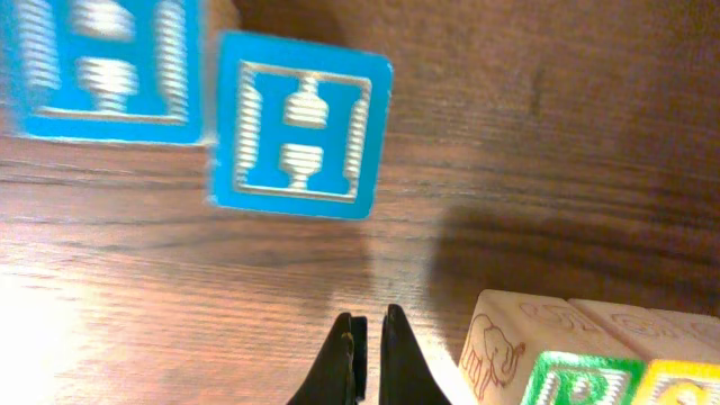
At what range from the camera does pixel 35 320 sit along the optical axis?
0.10 meters

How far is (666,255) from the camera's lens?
0.398 ft

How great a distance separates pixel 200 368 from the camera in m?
0.11

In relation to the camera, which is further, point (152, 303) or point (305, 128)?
point (152, 303)

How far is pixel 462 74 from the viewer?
9.9 cm

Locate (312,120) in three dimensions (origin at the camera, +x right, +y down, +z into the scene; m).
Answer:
(-0.009, -0.015, 0.066)

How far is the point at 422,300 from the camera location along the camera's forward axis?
0.11 meters

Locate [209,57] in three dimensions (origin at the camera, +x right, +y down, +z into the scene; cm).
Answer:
(-2.6, -2.5, 6.2)

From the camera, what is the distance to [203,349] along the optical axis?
107 mm

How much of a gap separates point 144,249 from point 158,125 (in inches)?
1.94

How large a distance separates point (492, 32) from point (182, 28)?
7.7cm

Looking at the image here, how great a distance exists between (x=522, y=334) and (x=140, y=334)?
10.5 centimetres

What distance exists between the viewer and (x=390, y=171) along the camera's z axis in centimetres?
10.2

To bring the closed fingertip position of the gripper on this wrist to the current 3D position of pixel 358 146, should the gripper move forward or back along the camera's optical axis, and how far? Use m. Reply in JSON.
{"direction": "back", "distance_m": 0.027}

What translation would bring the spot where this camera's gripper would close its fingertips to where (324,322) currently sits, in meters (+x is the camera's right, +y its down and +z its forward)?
(-0.010, 0.002, 0.015)

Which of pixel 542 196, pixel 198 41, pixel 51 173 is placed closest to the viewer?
pixel 198 41

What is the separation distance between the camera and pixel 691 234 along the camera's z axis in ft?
0.40

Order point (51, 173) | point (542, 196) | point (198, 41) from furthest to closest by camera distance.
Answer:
point (542, 196)
point (51, 173)
point (198, 41)

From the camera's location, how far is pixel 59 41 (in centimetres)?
5.8

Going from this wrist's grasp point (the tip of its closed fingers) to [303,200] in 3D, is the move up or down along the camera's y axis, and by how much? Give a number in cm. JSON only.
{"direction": "up", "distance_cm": 3.4}

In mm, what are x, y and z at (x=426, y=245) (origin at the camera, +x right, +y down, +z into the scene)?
(20, 13, 109)

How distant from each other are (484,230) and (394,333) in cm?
4.8

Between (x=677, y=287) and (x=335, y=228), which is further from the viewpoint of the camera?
(x=677, y=287)

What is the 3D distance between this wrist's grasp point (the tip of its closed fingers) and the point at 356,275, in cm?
1.8

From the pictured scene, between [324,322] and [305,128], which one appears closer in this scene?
[305,128]

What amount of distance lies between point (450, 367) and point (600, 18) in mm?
114
